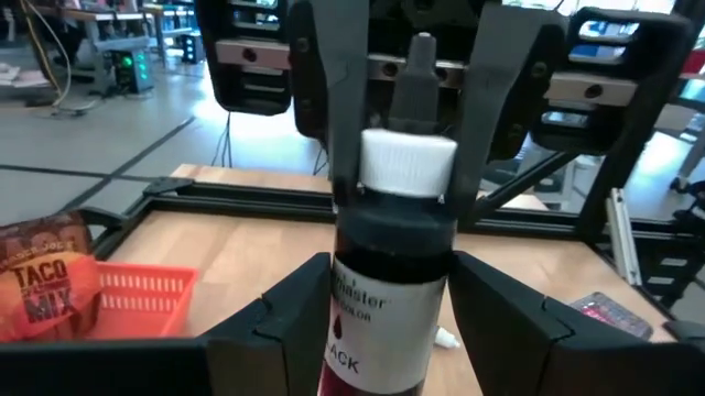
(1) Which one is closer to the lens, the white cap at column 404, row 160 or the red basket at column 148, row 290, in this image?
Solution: white cap
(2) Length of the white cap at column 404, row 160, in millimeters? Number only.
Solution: 24
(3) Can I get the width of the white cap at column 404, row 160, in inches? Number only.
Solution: 0.6
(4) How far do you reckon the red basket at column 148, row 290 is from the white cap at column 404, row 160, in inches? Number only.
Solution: 14.2
